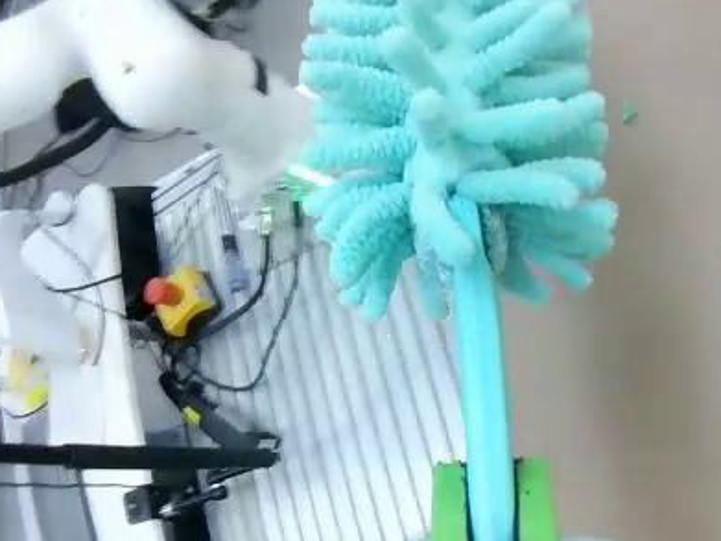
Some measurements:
Question: Between the surface at x=259, y=30 and the surface at x=100, y=536, which is nearer the lens?
Answer: the surface at x=100, y=536

Question: what is distance of the surface at x=613, y=183 to the camera
Use mm.
Answer: It's 545 mm away.

Question: How far from the camera would you say the surface at x=631, y=19 is in mm?
Answer: 561 mm, roughly.

Question: Tell me how far it is between the surface at x=364, y=349 and the surface at x=259, y=30. Use mm.
Answer: Roughly 1688 mm in a straight line.

